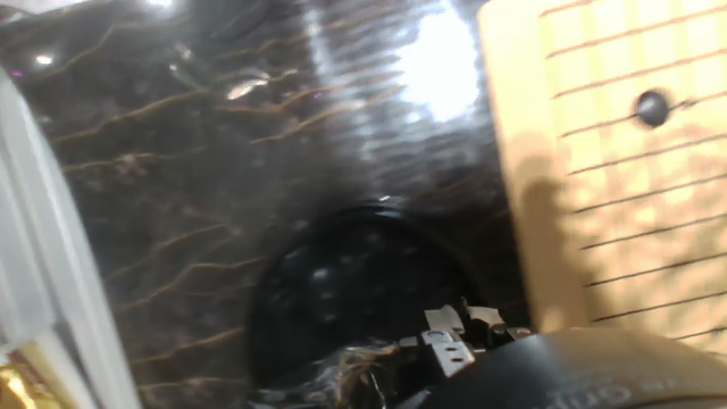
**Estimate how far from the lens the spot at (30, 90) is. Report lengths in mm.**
306 mm

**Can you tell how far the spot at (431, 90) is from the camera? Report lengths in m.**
0.298 m

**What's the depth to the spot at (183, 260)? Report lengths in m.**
0.320 m

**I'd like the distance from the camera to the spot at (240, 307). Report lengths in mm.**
323 mm

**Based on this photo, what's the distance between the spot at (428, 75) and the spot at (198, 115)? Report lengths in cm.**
13.8 cm

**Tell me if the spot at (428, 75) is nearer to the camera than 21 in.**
yes

